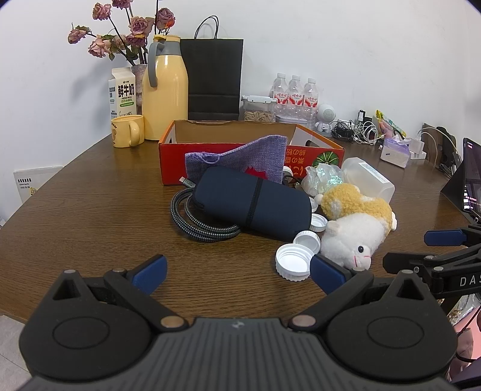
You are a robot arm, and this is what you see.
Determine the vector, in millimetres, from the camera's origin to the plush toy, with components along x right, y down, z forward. 131, 23, 215
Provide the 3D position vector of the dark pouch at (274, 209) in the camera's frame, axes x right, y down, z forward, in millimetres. 40, 10, 253
